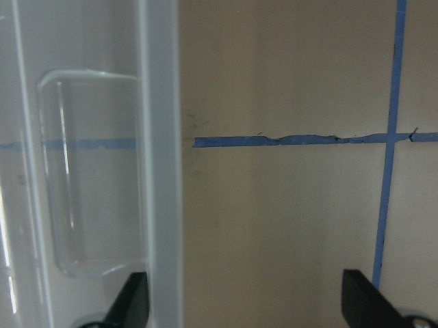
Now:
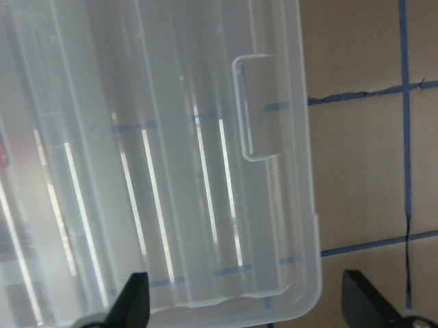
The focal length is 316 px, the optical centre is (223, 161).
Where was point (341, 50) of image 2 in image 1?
[309, 75]
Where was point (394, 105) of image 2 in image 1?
[373, 158]
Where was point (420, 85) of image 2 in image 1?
[410, 137]
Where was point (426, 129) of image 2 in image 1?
[411, 195]
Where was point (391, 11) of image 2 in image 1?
[384, 33]
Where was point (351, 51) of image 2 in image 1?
[323, 79]
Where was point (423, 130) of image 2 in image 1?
[408, 196]
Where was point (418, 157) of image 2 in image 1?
[396, 229]
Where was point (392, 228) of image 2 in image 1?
hidden
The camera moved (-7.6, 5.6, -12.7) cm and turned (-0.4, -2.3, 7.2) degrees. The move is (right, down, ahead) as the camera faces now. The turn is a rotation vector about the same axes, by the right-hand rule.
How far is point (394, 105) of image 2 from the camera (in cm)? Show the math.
Same point in image 1: (373, 158)
Lens distortion: small
Corrected for the turn = (373, 158) rotated by (0.4, 2.3, -7.2) degrees = (387, 136)
Disparity in y = 136 - 105 = 31 px
Pixels from centre = 136 - 161 = -25 px
Depth = (focal length · move down - pixels from centre · move ahead) / disparity = (316 · 5.6 - (-25) · (-12.7)) / 31 = (1769.6 - 317.5) / 31 = 1452.1 / 31 = 46.8 cm
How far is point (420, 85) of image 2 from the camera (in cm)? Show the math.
Same point in image 1: (410, 137)
Lens distortion: small
Corrected for the turn = (410, 137) rotated by (0.4, 2.3, -7.2) degrees = (423, 109)
Disparity in y = 109 - 85 = 24 px
Pixels from centre = 109 - 161 = -52 px
Depth = (focal length · move down - pixels from centre · move ahead) / disparity = (316 · 5.6 - (-52) · (-12.7)) / 24 = (1769.6 - 660.4) / 24 = 1109.2 / 24 = 46.2 cm
